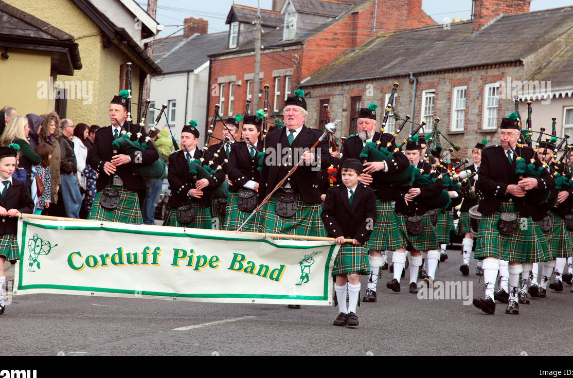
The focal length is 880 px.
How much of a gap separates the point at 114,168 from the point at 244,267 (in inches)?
77.3

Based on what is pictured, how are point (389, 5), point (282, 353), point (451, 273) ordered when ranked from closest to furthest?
1. point (282, 353)
2. point (451, 273)
3. point (389, 5)

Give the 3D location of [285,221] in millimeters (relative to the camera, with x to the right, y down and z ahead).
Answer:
(-13, 328, 8917)

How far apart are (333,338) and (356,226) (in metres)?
1.35

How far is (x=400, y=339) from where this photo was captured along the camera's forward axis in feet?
24.3

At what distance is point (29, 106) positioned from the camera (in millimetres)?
15062

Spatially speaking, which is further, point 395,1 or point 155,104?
point 155,104

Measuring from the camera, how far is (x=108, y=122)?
2061cm

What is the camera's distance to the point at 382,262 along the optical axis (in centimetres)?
1019

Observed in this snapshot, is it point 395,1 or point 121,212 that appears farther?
point 395,1

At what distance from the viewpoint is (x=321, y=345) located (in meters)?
6.93

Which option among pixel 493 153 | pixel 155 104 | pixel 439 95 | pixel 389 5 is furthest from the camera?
pixel 155 104

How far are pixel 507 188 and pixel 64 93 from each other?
1130 cm

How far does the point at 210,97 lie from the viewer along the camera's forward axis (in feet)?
154

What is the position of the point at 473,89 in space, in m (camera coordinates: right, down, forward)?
(7.09, -3.79, 33.29)

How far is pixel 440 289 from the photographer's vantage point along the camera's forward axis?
11512 mm

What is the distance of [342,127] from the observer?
131 feet

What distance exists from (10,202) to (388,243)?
4.53 meters

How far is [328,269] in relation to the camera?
8113mm

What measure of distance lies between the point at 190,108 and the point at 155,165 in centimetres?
3772

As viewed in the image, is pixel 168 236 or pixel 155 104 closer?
pixel 168 236

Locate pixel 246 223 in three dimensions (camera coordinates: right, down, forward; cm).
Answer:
(-44, 37, 957)

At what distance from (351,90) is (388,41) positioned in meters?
3.68
